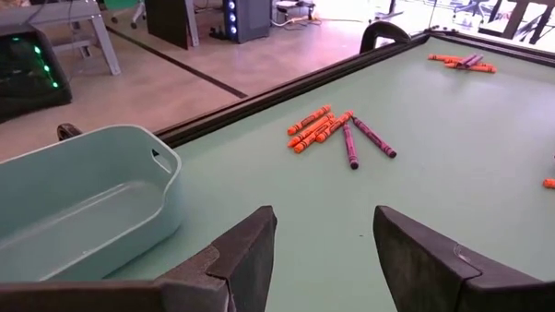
What is the remaining forward travel for the fingers to reach the teal tray at [82, 212]? Answer: 13.4cm
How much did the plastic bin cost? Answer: Can't tell from the photo.
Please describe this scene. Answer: A dark gripper is held over a pale green tabletop with orange and purple crayons scattered in a few places. A teal plastic bin is on the left. Beyond the table there is a room with a hard floor, some furniture and electronic equipment.
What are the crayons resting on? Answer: The crayons are on the pale green tabletop.
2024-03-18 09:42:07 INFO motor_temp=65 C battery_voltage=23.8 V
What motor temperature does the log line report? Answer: The log line reports a motor temperature of 65 C.
